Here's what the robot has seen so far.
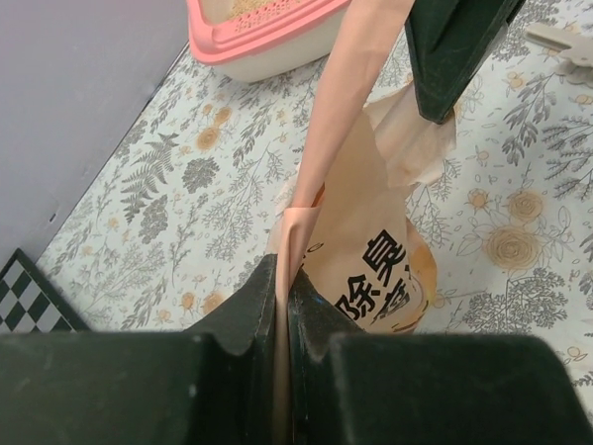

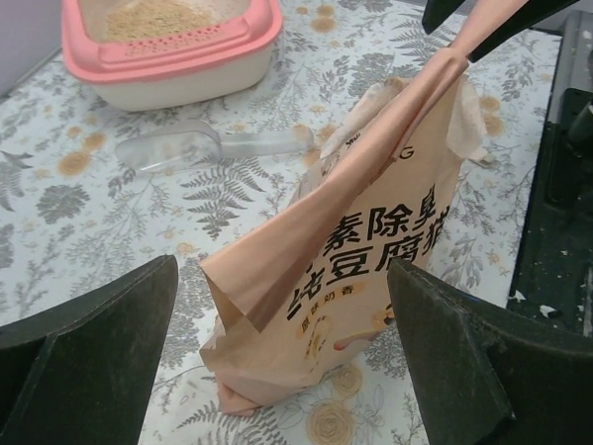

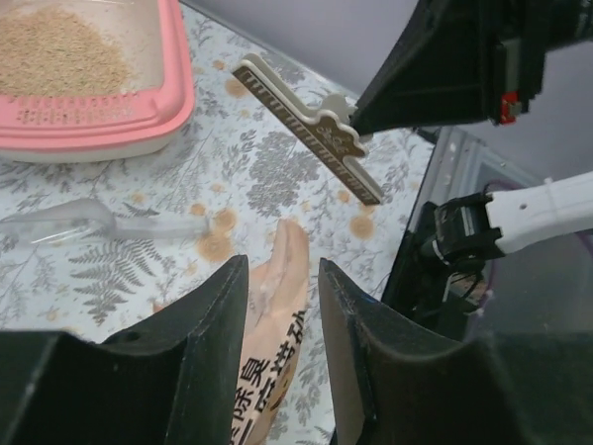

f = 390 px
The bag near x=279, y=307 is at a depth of 330mm.
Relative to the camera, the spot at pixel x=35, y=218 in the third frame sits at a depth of 428mm.
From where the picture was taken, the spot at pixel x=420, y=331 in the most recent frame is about 81mm away.
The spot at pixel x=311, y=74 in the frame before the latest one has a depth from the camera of 558mm.
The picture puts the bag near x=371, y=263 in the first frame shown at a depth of 182mm.
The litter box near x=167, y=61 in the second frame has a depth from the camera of 446mm.
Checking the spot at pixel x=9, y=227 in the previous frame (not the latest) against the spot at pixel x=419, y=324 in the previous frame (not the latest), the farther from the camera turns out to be the spot at pixel x=9, y=227 in the previous frame (not the latest).
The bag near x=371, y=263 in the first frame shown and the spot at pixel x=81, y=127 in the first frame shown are 618mm apart.
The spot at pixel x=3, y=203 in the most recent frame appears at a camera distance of 459mm.
